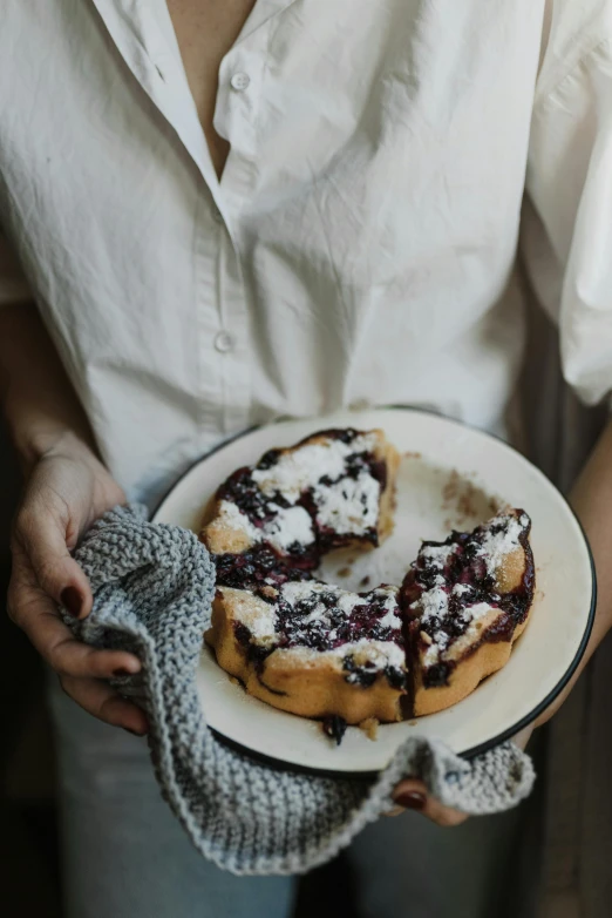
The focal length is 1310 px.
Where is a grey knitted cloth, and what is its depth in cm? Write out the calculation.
Location: (210, 769)
Opposite edges: (76, 558), (498, 811)
Apparent size = sqrt((498 - 76)^2 + (811 - 558)^2) = 492 px
Actual size: about 24.7 cm
Distance = focal length * actual size / apparent size = 1310 * 24.7 / 492 = 65.8 cm
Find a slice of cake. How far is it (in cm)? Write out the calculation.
Location: (466, 608)
Opposite edges: (421, 714), (510, 510)
Apparent size = sqrt((510 - 421)^2 + (714 - 510)^2) = 223 px
Actual size: about 12.0 cm
Distance = focal length * actual size / apparent size = 1310 * 12.0 / 223 = 70.5 cm
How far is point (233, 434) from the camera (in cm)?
84.6
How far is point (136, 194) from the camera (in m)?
0.752
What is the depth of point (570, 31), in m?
0.711
